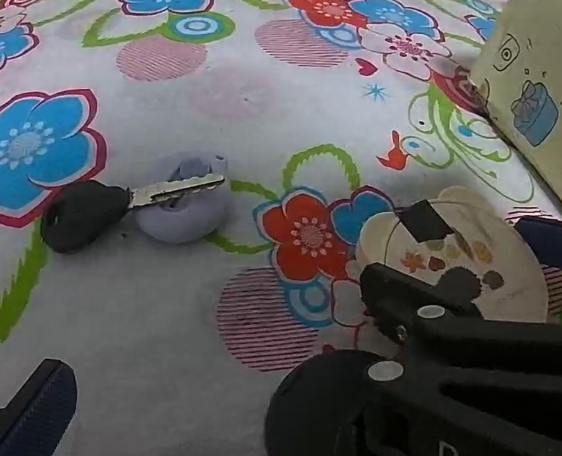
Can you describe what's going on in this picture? A key with a black head rests against a small lilac round object on a floral-patterned covering. To the right is a pale, round item with dark and brownish spots, partly hidden by black gripper parts. A cream-colored object with printed drawings sits in the upper right corner.
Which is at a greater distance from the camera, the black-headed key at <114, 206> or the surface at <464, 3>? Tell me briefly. The surface at <464, 3> is the farther one.
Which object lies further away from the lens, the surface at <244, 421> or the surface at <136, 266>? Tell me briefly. The surface at <136, 266>, I'd say.
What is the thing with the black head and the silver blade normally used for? Opening or starting a lock
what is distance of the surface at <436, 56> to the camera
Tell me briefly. I'd say 27.0 centimetres.
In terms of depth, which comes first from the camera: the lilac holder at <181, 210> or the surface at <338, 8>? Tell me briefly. Pretty sure it's the lilac holder at <181, 210>.
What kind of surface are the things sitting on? They are on a white cloth or covering printed with colorful flowers, leaves and circles.
